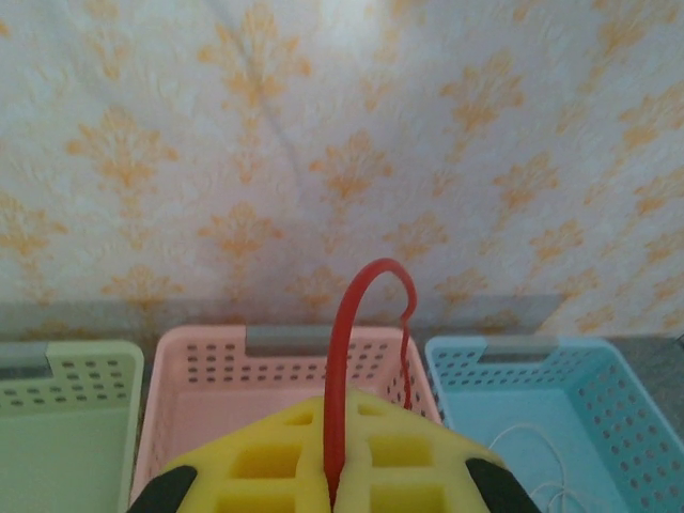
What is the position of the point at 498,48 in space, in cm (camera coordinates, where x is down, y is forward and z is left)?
(-12.2, 24.4, -9.4)

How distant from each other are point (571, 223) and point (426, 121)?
0.192 m

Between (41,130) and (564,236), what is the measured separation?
1.336ft

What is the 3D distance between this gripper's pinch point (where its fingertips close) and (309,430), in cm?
2.2

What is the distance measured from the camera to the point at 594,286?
1.503ft

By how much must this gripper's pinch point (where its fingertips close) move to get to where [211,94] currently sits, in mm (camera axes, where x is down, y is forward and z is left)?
(-125, 139, 71)

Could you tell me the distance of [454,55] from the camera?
242mm

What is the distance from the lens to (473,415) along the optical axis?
420 mm

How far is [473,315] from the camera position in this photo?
45.2cm

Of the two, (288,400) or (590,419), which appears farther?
(590,419)

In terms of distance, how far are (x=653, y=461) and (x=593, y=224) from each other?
8.45 inches

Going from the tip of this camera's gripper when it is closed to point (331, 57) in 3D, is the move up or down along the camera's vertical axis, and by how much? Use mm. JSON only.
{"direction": "up", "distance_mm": 145}

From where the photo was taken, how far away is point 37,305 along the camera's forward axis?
320 millimetres

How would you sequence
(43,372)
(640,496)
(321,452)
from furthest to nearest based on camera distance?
(640,496) → (43,372) → (321,452)

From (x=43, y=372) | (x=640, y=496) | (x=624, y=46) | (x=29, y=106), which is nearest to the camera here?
(x=29, y=106)

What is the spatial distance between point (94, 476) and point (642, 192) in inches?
19.74

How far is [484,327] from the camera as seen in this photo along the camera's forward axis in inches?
18.67

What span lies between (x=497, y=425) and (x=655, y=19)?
353 millimetres

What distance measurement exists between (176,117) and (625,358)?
578mm

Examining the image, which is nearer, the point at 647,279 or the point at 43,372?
the point at 43,372

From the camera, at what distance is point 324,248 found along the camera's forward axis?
33.6 cm

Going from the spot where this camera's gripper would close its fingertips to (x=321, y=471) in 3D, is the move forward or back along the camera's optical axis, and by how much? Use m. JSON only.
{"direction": "back", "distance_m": 0.033}

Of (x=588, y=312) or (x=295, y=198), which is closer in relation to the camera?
(x=295, y=198)

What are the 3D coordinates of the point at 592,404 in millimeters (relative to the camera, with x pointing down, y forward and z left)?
(152, 429, -264)

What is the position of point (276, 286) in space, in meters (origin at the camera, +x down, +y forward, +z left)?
(0.025, 0.358, 0.051)

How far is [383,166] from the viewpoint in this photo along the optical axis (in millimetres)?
290

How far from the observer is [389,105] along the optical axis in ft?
0.843
